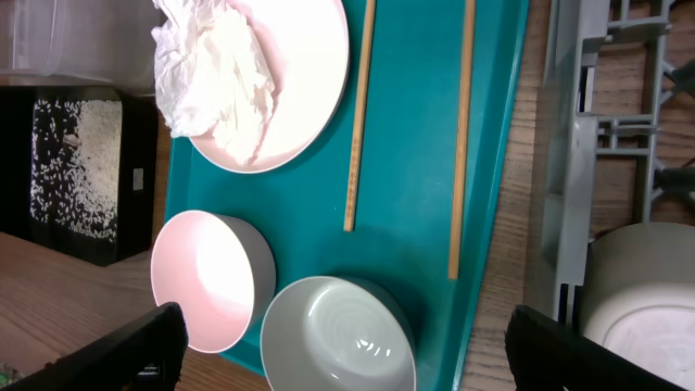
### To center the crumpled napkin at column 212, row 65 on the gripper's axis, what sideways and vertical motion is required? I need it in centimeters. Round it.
12 left, 5 up

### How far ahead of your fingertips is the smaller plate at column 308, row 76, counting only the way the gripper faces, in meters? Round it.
0.23

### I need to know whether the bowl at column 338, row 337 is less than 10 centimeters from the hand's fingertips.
no

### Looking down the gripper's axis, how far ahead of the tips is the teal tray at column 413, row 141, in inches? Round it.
7

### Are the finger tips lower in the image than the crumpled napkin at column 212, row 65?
yes

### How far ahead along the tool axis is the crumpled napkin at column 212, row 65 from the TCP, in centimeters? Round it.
26

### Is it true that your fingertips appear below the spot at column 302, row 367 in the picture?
no

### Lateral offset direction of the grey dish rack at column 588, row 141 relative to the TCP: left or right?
right

